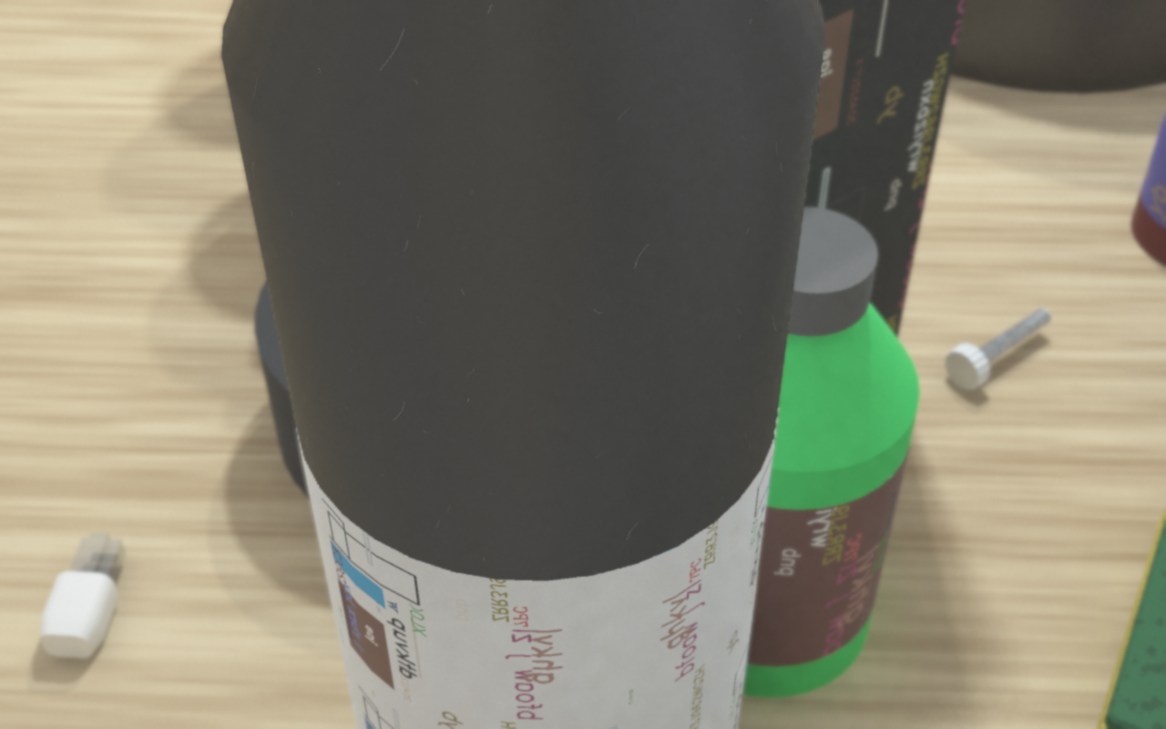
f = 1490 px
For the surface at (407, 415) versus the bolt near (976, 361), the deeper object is the bolt near (976, 361).
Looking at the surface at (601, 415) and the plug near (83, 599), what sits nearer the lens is the surface at (601, 415).
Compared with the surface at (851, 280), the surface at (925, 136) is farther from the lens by 99 mm.
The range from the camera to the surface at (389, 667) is 276 mm.
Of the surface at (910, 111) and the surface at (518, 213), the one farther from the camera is the surface at (910, 111).
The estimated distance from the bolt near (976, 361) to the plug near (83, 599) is 282 mm.
